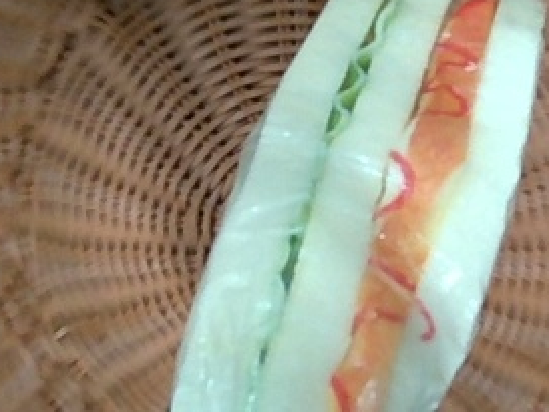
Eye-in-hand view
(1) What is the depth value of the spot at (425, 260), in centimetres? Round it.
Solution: 13 centimetres
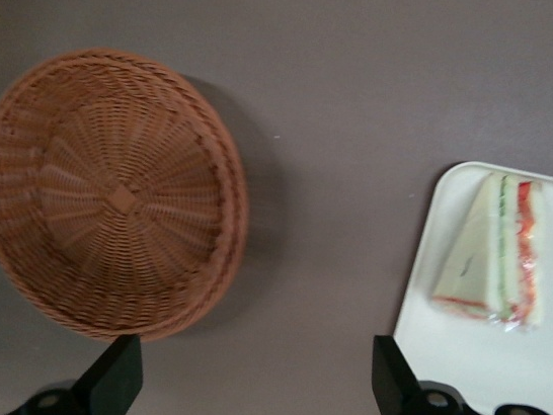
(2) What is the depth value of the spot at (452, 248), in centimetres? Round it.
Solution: 39 centimetres
